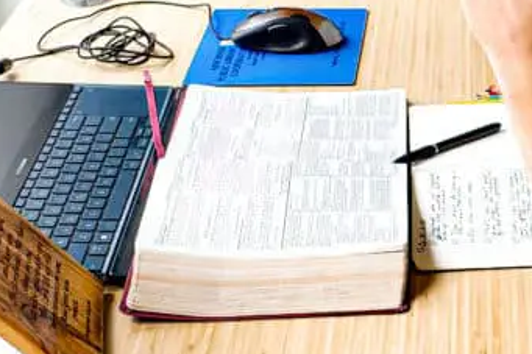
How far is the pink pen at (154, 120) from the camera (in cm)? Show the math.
Edges: (145, 71), (160, 157)
Real span parallel to the image plane ≈ 9.2 cm
Span in the image = √((160 − 145)² + (157 − 71)²) = 87 px
Focal length ≈ 1230 px
Depth = focal length × real span ÷ span in the image = 1230 × 9.2 ÷ 87 = 130.1 cm
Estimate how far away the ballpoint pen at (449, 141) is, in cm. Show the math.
Edges: (395, 162), (502, 126)
Real span parallel to the image plane ≈ 11.8 cm
Span in the image = √((502 − 395)² + (162 − 126)²) = 113 px
Depth = focal length × real span ÷ span in the image = 1230 × 11.8 ÷ 113 = 128.4 cm
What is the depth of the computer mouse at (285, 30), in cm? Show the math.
Edges: (229, 37), (344, 36)
Real span parallel to the image plane ≈ 14.0 cm
Span in the image = √((344 − 229)² + (37 − 36)²) = 115 px
Depth = focal length × real span ÷ span in the image = 1230 × 14.0 ÷ 115 = 149.7 cm
